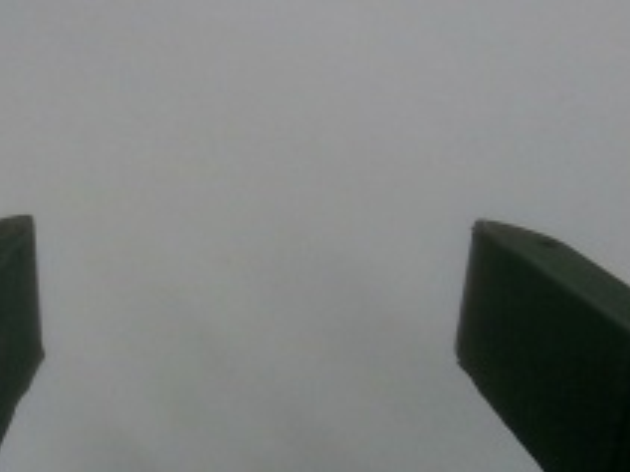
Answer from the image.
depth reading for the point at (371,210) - 0.25 m
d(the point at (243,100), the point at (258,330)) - 0.11 m
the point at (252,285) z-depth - 0.22 m
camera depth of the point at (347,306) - 0.22 m
